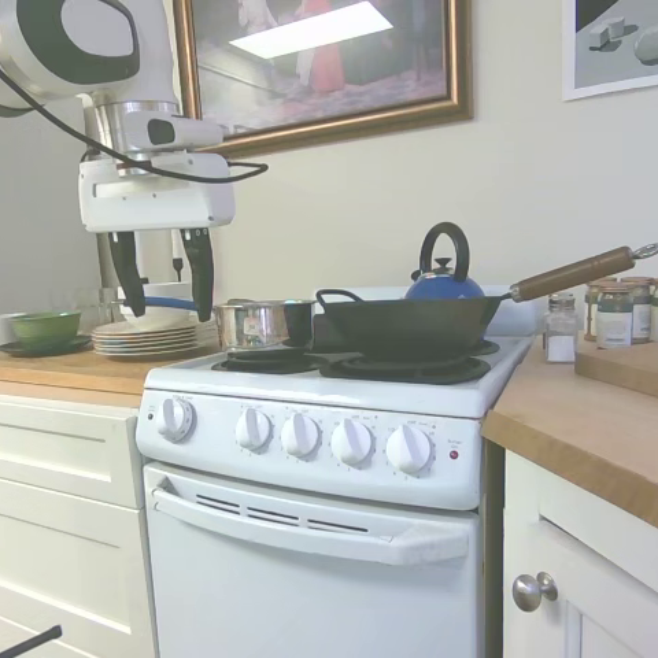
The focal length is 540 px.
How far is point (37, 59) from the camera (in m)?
0.44
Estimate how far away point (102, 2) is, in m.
0.46
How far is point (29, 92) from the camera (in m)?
0.48
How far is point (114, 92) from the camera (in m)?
0.52
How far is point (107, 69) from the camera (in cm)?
47.1
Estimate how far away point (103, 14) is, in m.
0.46
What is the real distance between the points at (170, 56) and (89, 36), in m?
0.11
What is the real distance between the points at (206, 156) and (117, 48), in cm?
11.6
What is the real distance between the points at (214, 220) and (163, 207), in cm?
6.4
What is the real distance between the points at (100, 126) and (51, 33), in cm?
11.5
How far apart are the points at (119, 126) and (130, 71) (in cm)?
5.5
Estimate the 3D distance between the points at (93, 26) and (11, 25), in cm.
6.2
